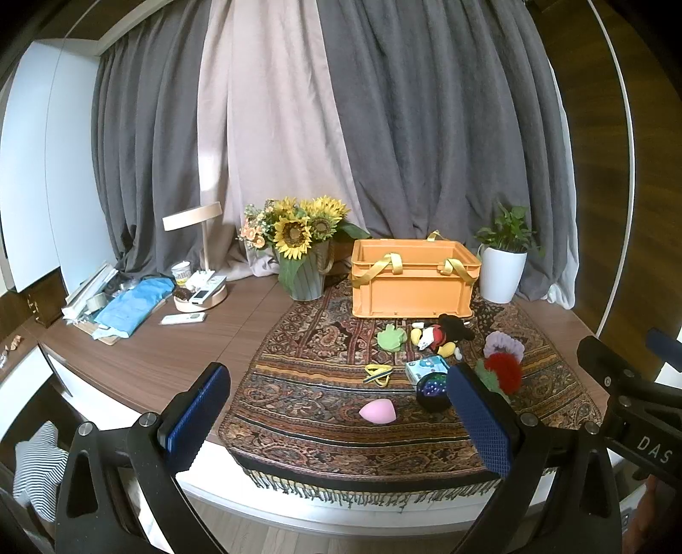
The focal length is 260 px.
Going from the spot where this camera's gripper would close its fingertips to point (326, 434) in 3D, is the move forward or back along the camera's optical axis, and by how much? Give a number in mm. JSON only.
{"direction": "forward", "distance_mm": 209}

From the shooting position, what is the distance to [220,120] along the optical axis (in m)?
0.647

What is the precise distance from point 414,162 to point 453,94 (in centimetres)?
24.2

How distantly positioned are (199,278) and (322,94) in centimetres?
69.2

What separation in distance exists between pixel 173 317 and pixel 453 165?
89.5 centimetres

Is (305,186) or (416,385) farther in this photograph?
(305,186)

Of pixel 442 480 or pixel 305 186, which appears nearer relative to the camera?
pixel 442 480

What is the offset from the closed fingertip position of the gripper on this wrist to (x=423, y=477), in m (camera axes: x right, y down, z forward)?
(0.111, 0.209, 0.132)

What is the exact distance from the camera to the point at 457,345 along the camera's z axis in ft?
1.638

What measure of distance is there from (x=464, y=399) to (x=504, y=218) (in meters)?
0.639

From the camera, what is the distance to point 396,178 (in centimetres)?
67.7

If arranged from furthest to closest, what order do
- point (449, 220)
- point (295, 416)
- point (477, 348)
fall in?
point (449, 220), point (477, 348), point (295, 416)

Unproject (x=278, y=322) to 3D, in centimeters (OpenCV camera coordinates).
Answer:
(-14.3, 8.1, 61.9)

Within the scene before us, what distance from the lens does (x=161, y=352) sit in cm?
51.3

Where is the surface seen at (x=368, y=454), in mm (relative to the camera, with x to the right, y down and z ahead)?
(42, 226, 304)

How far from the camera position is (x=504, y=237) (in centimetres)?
57.3

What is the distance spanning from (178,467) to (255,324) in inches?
23.03

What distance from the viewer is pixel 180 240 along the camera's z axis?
86.6 cm

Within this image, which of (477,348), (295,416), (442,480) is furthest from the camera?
(477,348)

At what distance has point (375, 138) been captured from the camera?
632mm

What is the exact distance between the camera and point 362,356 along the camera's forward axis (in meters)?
0.492

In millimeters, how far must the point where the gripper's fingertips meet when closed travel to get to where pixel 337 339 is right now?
426

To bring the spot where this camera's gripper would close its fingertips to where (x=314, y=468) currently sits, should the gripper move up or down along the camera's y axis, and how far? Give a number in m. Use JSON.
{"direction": "down", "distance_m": 0.205}

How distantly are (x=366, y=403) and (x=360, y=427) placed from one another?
4.8 cm

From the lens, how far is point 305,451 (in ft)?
1.027

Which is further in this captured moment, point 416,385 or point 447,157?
point 447,157

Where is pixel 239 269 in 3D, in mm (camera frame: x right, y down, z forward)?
(-355, -71, 901)
